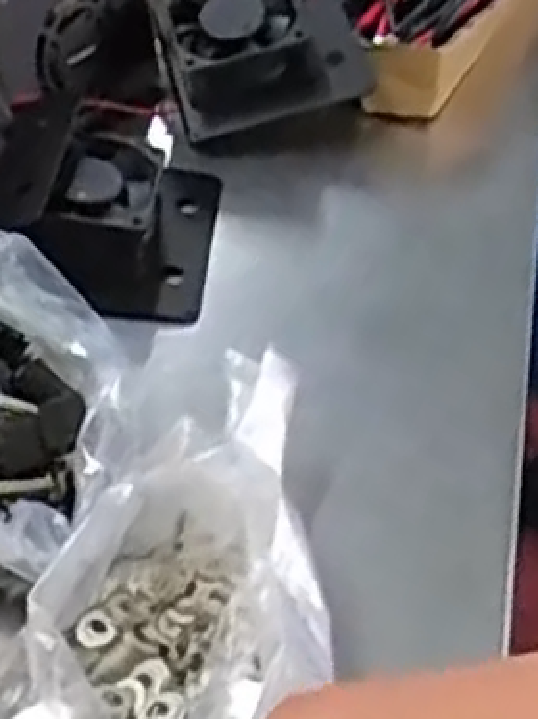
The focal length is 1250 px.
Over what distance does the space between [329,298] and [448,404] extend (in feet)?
0.247

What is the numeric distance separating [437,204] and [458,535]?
0.667ft

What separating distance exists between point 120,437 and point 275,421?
48 millimetres

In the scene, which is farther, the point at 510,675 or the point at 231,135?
the point at 231,135

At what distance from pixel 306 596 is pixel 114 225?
0.618ft

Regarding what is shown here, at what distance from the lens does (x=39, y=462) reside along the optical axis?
395 mm

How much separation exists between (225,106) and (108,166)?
87mm

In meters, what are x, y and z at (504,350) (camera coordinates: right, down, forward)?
(0.087, -0.004, 0.471)

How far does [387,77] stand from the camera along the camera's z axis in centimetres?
58.1

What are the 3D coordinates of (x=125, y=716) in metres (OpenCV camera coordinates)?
(-0.039, 0.096, 0.355)

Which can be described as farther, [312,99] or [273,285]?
[312,99]

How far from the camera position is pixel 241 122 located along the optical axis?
1.862 feet

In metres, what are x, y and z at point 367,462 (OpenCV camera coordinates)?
(0.033, 0.034, 0.434)

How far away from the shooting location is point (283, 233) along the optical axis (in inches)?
20.90

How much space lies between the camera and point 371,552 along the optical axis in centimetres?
40.0

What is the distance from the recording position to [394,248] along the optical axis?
533mm

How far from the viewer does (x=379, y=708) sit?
24.2cm

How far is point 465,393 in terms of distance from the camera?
0.455 meters

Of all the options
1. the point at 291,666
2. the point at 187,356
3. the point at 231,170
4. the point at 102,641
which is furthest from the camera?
the point at 231,170

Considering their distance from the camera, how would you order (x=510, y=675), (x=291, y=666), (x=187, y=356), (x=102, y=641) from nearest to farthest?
(x=510, y=675), (x=291, y=666), (x=102, y=641), (x=187, y=356)

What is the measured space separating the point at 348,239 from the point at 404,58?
105 millimetres

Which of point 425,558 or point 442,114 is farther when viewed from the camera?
point 442,114

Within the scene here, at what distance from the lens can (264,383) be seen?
0.400 m
